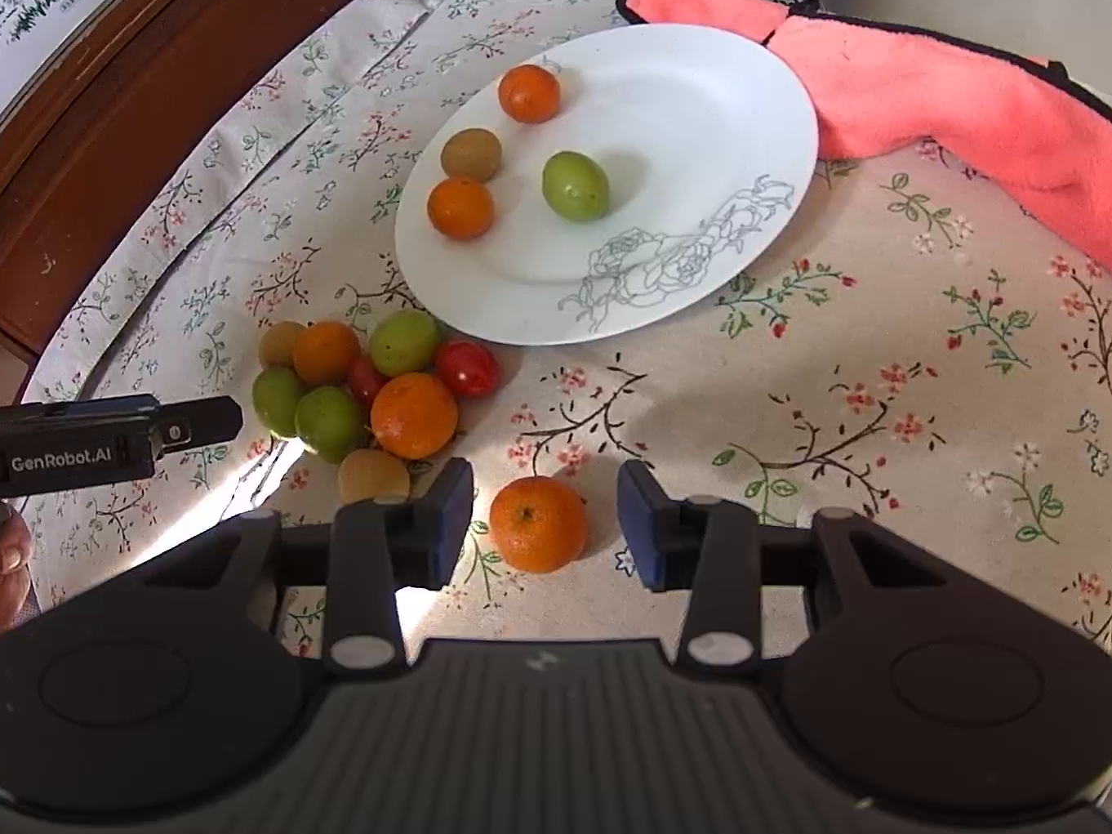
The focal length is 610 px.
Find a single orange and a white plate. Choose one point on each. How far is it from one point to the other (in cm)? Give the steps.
Single orange: pixel (539, 523), depth ≈ 18.1 cm
White plate: pixel (713, 109), depth ≈ 26.8 cm
Offset across the image ≈ 18.5 cm
Depth offset = 26.8 − 18.1 = 8.7 cm
Distance = √(offset across the image² + depth offset²) = √(18.5² + 8.7²) = 20.4 cm
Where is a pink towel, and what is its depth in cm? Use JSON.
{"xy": [998, 125], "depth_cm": 18.1}
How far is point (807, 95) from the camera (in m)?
0.235
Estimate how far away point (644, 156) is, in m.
0.272
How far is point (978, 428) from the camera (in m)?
0.166
